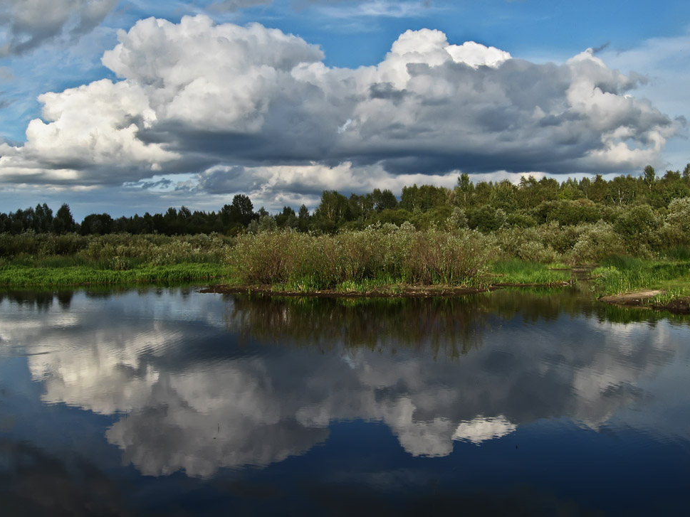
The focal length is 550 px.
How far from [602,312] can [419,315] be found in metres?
5.67

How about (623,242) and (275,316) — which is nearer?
(275,316)

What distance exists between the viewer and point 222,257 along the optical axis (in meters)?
35.8

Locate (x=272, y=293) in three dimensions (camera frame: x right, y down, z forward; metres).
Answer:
(-3.05, 1.47, 23.20)

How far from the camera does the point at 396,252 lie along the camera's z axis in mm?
23251

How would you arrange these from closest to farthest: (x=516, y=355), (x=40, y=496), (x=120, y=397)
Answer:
(x=40, y=496)
(x=120, y=397)
(x=516, y=355)

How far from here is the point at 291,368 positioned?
1064 centimetres

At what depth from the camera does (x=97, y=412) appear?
8.18 m

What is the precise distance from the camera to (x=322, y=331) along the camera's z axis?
1458 centimetres

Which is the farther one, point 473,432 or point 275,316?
point 275,316

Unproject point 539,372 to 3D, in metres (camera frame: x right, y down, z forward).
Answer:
(3.58, 2.11, 10.07)

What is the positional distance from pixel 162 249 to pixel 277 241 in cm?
1520

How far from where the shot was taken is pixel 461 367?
10514 mm

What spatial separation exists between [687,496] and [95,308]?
18.7 m

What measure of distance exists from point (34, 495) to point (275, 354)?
632 cm

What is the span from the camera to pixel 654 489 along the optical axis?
18.7 feet

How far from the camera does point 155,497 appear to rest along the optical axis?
567 centimetres

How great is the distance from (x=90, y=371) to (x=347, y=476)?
21.9 feet

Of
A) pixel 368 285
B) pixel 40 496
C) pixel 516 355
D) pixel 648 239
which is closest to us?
pixel 40 496

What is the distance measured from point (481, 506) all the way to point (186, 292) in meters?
21.0

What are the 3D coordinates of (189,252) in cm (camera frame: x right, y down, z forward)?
(-1047, -38, 3726)

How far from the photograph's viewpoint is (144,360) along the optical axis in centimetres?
1155

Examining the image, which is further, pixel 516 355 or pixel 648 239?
pixel 648 239
